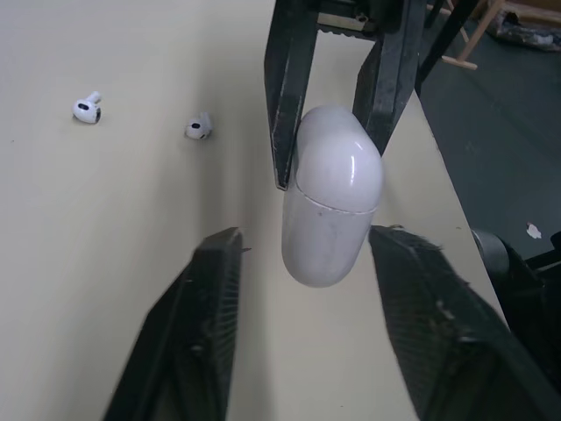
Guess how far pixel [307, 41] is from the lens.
0.105 m
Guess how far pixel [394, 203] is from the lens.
0.219 m
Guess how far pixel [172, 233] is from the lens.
0.184 m
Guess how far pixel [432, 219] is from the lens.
0.217 m
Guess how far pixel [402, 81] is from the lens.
0.104 m
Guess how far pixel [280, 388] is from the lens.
0.147 m
